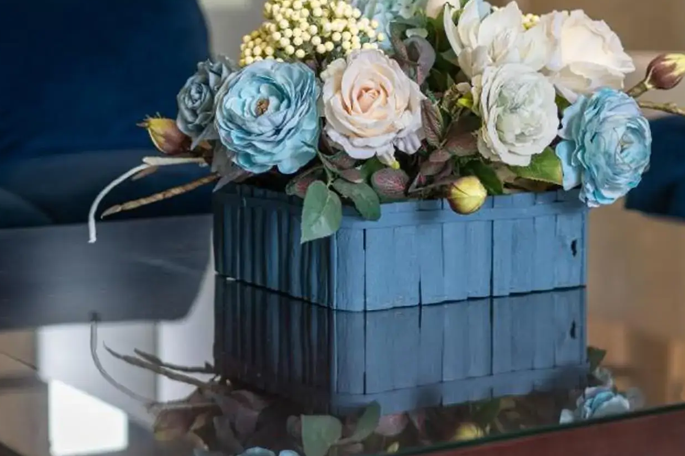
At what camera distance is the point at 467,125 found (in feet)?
4.38

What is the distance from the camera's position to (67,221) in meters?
2.67

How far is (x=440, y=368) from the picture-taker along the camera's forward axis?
3.82 ft

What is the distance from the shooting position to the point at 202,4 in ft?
17.2

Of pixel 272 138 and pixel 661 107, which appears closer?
pixel 272 138

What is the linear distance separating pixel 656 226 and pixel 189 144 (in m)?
0.81

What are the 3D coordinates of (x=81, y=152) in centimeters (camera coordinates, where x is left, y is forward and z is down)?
(52, 312, -15)

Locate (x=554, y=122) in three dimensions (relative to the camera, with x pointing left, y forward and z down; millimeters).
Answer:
(-181, 1312, -90)

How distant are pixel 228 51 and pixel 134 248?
12.6ft

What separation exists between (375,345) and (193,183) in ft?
1.24

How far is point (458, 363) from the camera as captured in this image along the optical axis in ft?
3.88

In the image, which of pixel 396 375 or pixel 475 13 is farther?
pixel 475 13

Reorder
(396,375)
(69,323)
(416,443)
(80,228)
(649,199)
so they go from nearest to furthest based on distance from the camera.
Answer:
(416,443) < (396,375) < (69,323) < (80,228) < (649,199)

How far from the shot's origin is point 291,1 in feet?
4.48

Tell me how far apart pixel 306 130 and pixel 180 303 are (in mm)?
253

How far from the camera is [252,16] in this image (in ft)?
18.7

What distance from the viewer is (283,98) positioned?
1.30 meters

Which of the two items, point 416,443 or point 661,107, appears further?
point 661,107

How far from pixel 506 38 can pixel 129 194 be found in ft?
4.72

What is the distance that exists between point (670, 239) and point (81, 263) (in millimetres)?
714

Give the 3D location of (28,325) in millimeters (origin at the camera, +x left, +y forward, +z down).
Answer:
(265, 1330, 82)

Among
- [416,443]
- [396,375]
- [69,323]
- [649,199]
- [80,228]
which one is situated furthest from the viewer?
[649,199]

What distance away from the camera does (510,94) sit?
1.29 m
